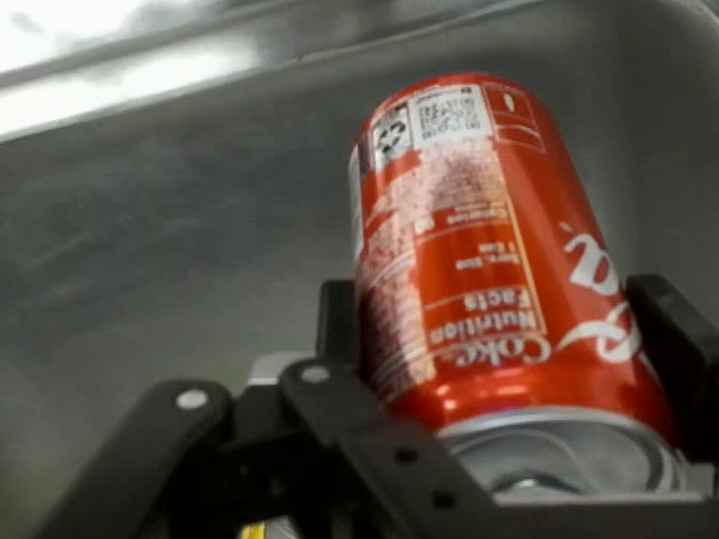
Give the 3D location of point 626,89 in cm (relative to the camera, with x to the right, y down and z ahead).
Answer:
(10.3, -7.0, 30.4)

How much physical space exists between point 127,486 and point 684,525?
67 mm

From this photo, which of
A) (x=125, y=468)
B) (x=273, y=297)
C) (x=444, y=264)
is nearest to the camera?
(x=125, y=468)

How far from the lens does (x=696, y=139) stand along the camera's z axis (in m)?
0.28

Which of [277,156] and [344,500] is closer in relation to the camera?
[344,500]

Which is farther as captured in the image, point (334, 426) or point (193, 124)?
point (193, 124)

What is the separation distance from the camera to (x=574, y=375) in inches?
5.02

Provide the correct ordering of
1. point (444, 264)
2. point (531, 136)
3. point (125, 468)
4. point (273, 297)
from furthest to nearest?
point (273, 297)
point (531, 136)
point (444, 264)
point (125, 468)

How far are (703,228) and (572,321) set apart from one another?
7.30 inches

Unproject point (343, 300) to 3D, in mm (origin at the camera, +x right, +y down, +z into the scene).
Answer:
(-3, 6, 152)

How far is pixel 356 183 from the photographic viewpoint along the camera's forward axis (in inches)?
7.22

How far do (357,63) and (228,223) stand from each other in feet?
0.31

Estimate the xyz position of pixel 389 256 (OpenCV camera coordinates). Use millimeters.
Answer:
(6, -3, 155)

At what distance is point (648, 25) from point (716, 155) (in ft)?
0.17

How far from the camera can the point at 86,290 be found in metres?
0.37

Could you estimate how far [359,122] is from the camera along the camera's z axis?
341 millimetres

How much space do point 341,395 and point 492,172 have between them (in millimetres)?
63

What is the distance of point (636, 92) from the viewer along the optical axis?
0.30 meters

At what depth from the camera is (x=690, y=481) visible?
13.2 centimetres

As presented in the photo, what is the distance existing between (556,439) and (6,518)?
380mm

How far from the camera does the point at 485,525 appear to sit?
0.09 meters

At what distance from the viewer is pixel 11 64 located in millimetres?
205

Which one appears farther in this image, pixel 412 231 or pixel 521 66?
pixel 521 66
